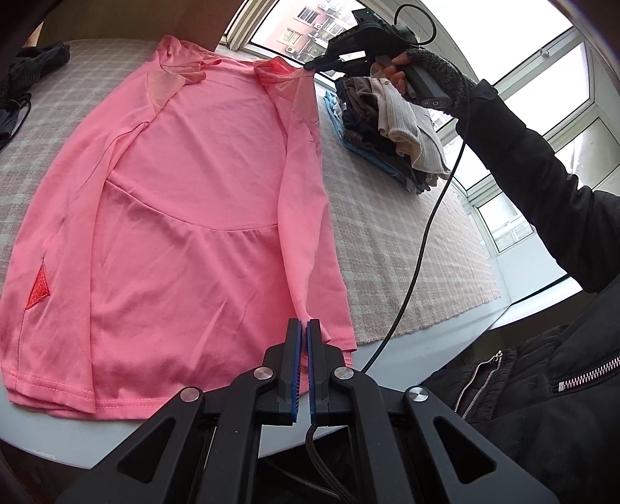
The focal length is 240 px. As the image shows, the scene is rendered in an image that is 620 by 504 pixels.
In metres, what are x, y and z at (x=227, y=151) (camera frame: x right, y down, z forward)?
(-0.079, -0.112, 0.212)

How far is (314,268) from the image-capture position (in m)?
0.201

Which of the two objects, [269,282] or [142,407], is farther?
[269,282]

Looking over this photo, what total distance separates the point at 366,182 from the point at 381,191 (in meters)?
0.040

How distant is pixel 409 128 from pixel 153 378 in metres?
0.451

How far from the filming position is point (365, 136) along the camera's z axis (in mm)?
367

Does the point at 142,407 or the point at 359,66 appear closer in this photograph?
the point at 142,407

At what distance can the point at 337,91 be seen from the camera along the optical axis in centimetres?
43.1

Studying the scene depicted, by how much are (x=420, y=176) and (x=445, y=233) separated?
0.177 metres

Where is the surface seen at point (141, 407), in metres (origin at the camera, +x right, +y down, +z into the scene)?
(-0.093, 0.082, 0.091)

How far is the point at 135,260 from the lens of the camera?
4.85 inches

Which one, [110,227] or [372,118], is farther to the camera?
[372,118]

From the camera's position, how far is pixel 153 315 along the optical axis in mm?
118

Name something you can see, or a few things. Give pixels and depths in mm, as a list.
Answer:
- checked cloth (387, 248): 313 mm

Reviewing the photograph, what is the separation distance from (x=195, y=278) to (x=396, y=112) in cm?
40.4

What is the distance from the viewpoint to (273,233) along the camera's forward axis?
7.68 inches

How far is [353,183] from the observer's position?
0.342 m

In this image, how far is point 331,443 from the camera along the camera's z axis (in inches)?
5.69
